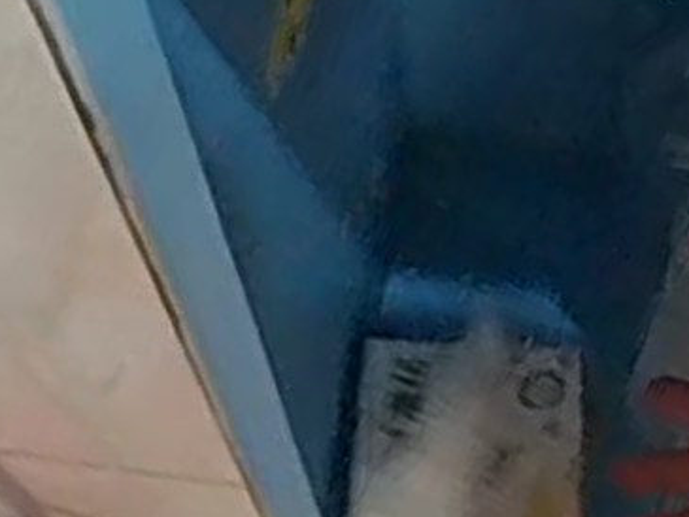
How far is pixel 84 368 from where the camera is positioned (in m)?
0.589

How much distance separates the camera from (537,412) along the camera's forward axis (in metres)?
0.554

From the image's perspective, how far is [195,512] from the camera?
2.012ft

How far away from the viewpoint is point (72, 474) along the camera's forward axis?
23.58 inches

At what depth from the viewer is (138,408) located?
59.9 centimetres

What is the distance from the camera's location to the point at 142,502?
60.9cm

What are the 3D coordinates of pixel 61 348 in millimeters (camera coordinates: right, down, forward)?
(-112, 36, 581)

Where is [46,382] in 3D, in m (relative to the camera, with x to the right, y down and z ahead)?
(-0.119, 0.050, 0.584)

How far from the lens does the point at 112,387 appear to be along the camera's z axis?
23.35 inches

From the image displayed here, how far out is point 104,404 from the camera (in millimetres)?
595

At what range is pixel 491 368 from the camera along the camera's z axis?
562mm

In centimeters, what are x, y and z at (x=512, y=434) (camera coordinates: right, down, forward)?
(6.5, 6.8, 54.8)
